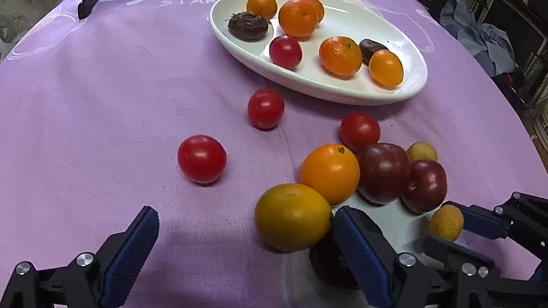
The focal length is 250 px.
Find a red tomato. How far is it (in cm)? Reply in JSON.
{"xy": [201, 156], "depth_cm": 14.0}
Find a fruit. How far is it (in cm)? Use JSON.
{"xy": [292, 215], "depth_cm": 11.5}
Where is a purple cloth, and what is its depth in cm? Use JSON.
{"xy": [73, 133], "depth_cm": 16.9}
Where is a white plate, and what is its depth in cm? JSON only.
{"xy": [345, 18], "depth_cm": 30.3}
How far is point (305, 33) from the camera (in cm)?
24.5
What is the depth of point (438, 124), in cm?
20.6
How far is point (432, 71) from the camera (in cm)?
26.6
